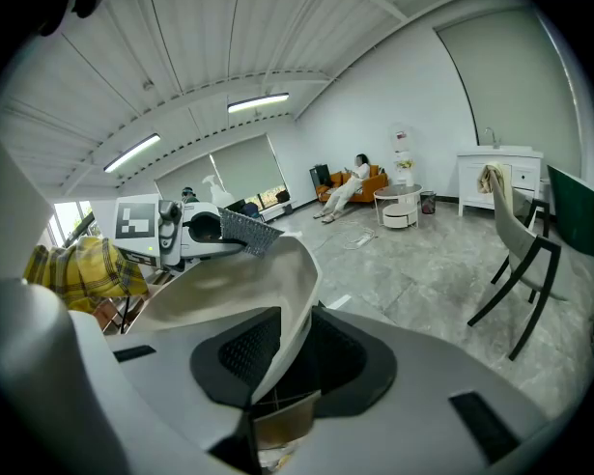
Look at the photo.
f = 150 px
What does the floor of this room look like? The floor is grey and shiny with a marble-like pattern.
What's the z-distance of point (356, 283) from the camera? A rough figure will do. It's 117 cm away.
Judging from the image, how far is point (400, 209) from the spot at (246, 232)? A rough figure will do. approx 211 cm
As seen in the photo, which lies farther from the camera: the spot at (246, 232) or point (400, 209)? Point (400, 209), I'd say.
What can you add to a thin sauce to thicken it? Cornstarch mixed with water
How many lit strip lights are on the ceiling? Two lights
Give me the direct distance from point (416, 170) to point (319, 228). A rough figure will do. Somewhere around 197 cm.
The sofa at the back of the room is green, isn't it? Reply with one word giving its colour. Orange
